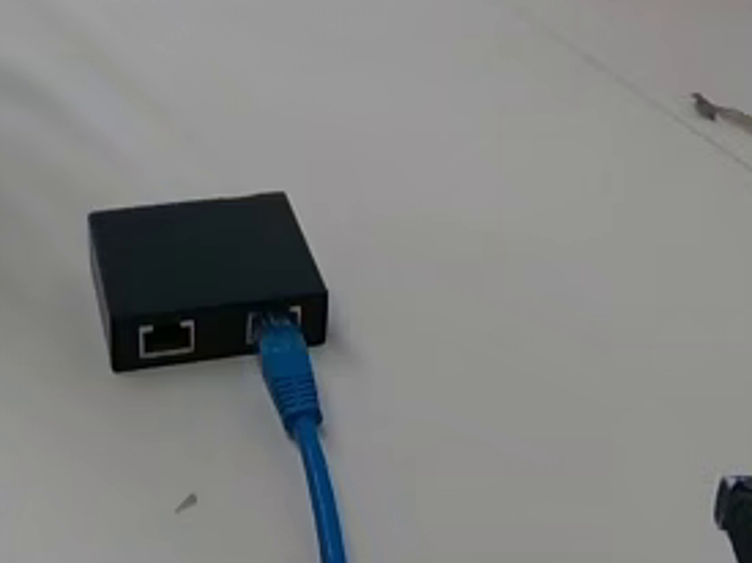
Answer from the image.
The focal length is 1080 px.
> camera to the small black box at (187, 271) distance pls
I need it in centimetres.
Around 25.0cm.
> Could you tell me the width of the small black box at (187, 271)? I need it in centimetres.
5.1cm, roughly.
